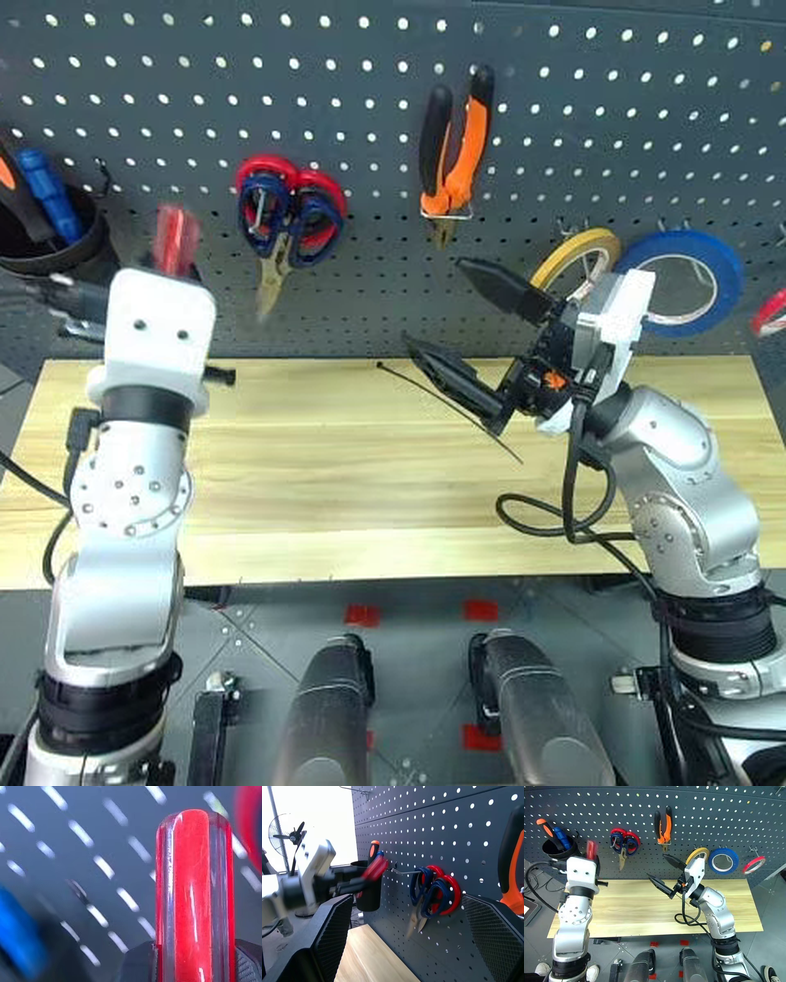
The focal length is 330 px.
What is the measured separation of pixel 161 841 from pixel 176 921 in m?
0.027

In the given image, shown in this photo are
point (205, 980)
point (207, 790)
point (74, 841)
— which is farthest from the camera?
point (74, 841)

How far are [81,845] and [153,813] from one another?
0.146ft

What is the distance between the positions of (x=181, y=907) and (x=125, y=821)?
99 millimetres

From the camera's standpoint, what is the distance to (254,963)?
0.078 m

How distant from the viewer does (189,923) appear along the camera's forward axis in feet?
0.287

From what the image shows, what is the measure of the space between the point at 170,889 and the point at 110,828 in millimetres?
96

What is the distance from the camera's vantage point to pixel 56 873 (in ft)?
0.658

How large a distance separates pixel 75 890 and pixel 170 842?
0.114m

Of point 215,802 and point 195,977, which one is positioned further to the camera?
point 215,802

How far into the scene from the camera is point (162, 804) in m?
0.171

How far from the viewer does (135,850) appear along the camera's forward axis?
0.183 meters

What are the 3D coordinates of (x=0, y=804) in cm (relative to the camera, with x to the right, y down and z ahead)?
(-7.0, -4.3, 19.2)

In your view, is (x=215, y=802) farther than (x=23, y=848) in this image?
No

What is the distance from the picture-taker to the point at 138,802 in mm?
173

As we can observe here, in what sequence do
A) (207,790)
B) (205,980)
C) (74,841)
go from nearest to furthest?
1. (205,980)
2. (207,790)
3. (74,841)

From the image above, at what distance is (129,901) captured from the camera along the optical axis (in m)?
0.196

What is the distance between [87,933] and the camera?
0.211 m

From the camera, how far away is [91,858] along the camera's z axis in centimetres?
19.2

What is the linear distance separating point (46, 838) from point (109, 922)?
6.0cm

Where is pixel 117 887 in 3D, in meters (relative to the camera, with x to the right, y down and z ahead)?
(-0.007, 0.002, 0.195)

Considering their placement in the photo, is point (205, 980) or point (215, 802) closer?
point (205, 980)

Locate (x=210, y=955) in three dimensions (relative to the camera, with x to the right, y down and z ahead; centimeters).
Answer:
(2.1, 1.9, 8.5)
